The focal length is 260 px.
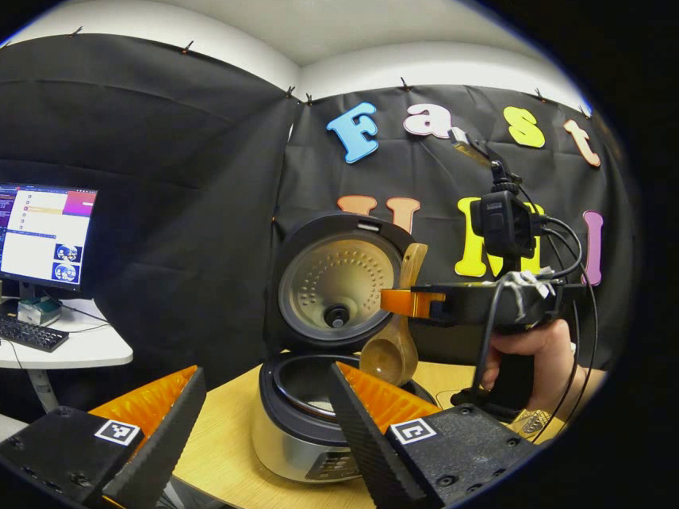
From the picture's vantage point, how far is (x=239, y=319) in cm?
92.2

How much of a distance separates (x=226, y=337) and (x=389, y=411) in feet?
3.186

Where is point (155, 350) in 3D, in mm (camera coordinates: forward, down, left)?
(668, 404, 645)

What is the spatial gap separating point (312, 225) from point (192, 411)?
0.244m

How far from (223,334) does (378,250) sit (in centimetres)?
82.2

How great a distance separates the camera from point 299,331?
13.85 inches

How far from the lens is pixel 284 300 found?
32.8 cm

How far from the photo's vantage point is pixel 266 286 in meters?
1.014

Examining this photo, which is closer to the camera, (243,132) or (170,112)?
(170,112)

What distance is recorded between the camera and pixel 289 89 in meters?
1.094

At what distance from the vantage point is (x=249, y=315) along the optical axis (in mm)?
952

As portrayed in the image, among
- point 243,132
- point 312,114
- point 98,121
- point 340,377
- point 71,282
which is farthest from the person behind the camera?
point 312,114

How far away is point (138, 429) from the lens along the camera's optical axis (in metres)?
0.044

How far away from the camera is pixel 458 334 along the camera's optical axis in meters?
0.738

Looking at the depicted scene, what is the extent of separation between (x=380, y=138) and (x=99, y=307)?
50.89 inches

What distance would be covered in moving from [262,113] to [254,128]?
113mm

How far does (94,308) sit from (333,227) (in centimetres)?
81.6

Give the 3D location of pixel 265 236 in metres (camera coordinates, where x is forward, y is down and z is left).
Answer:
(1.036, -0.088, 0.314)

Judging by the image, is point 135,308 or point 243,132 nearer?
point 135,308

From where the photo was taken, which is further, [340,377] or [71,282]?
[71,282]

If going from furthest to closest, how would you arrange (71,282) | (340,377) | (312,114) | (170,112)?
1. (312,114)
2. (170,112)
3. (71,282)
4. (340,377)

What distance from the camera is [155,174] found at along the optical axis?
2.070 ft

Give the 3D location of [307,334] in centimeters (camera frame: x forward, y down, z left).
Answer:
(35.9, 13.6, 4.4)
